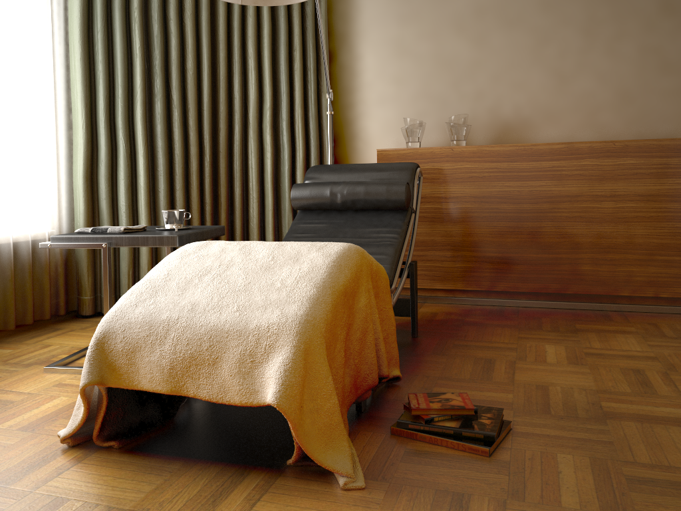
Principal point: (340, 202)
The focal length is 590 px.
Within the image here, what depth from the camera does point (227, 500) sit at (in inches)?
51.2

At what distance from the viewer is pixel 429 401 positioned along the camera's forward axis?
1.66 metres

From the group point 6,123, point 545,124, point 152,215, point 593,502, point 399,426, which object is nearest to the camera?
point 593,502

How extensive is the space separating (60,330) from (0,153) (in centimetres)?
90

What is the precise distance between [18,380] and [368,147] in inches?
96.9

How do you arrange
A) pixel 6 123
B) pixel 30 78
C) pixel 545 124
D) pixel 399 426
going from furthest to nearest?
1. pixel 545 124
2. pixel 30 78
3. pixel 6 123
4. pixel 399 426

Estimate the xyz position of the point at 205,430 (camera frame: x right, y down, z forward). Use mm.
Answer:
(-384, 649, 1677)

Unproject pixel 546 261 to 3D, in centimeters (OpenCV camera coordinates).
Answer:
(112, 32, 319)

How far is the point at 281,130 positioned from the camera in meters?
3.65

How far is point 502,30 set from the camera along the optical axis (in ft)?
11.9

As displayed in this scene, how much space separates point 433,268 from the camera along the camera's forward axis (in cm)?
337

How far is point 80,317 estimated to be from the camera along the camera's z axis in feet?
10.4

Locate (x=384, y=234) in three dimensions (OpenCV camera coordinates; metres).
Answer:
(0.19, 0.14, 2.59)

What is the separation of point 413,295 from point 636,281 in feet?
4.22

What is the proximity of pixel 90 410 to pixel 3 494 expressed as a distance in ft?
1.05

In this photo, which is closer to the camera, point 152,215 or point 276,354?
point 276,354

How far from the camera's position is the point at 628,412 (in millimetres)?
1751

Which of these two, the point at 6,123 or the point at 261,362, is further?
the point at 6,123

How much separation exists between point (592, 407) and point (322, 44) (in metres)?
2.14

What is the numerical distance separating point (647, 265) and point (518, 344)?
102cm

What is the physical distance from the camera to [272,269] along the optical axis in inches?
65.5

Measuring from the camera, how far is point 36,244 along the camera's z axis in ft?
9.68

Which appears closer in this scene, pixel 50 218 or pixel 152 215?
pixel 50 218
